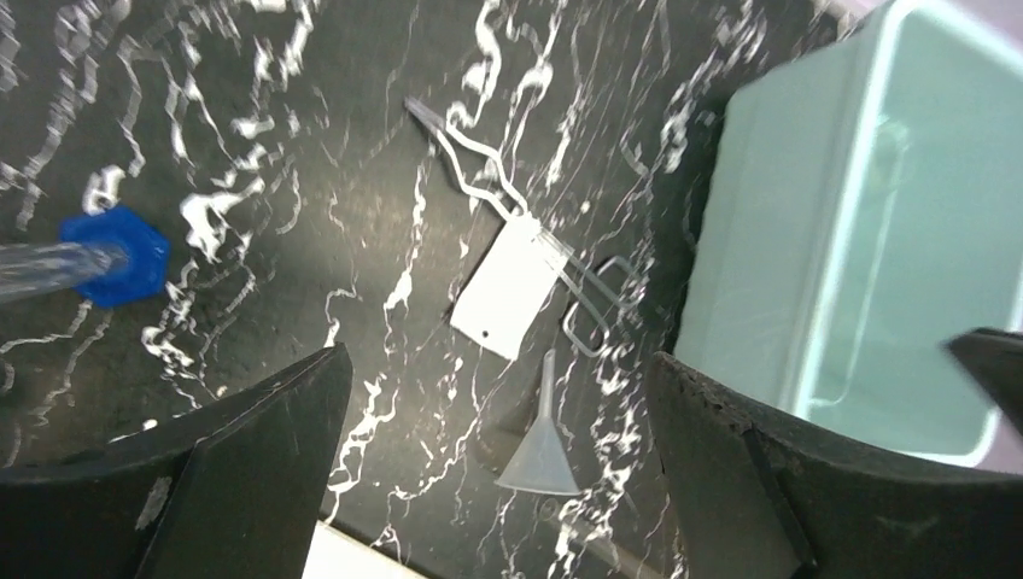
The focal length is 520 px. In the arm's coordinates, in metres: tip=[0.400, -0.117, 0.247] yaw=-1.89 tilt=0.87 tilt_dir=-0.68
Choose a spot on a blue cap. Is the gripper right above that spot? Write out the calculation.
Blue cap: pixel (115, 228)
Spot straight below the gripper: (373, 297)
Gap right in the picture ~ -0.143 m
Gap up in the picture ~ 0.043 m
Picture right, in the arm's axes = (cos(yaw), sin(yaw)) = (cos(-1.89), sin(-1.89)) = (-0.314, -0.949)
Picture up, in the arm's axes = (-sin(yaw), cos(yaw)) = (0.949, -0.314)
Move = gap right * picture right + gap up * picture up = -0.143 * (-0.314, -0.949) + 0.043 * (0.949, -0.314) = (0.086, 0.122) m
New position = tip + move = (0.400, -0.117) + (0.086, 0.122) = (0.486, 0.005) m
Distance to move = sqrt(0.086**2 + 0.122**2) = 0.149 m
Lined up (within 0.02 m)? 0.149 >= 0.02, so no
